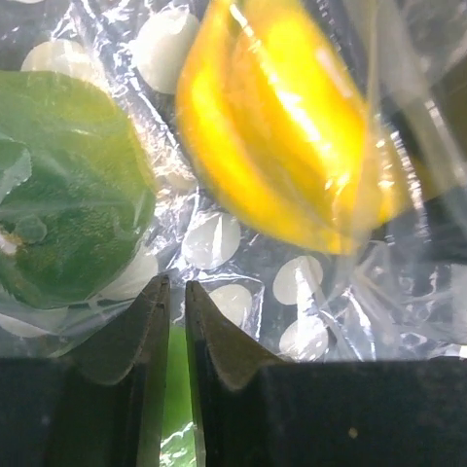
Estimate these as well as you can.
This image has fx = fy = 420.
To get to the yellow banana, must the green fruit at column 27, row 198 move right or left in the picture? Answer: Right
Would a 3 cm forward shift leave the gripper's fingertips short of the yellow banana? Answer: Nope
